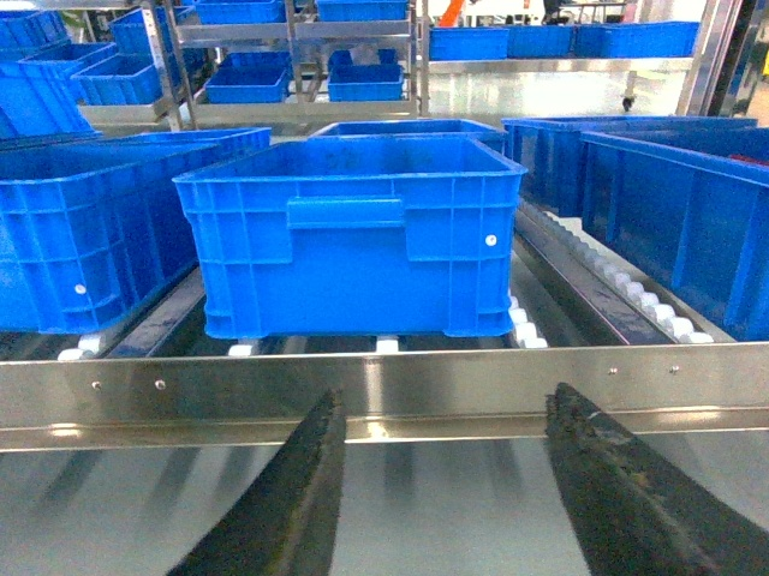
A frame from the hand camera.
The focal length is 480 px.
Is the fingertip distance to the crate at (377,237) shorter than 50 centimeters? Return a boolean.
True
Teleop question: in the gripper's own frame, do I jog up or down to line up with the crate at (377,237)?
Down
